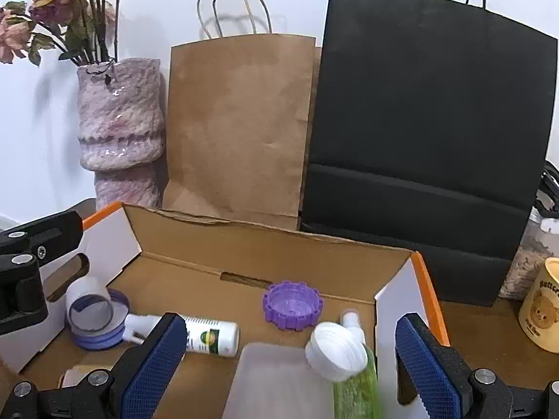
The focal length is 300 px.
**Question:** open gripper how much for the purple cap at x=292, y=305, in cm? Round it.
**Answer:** 5

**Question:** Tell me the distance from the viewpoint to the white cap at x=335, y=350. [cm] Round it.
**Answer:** 17

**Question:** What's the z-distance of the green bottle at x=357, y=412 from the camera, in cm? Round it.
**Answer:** 15

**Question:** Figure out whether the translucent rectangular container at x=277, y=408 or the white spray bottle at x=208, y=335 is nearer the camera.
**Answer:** translucent rectangular container

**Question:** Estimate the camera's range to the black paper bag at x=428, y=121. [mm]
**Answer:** 245

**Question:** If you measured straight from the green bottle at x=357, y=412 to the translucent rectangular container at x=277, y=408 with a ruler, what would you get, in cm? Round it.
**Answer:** 5

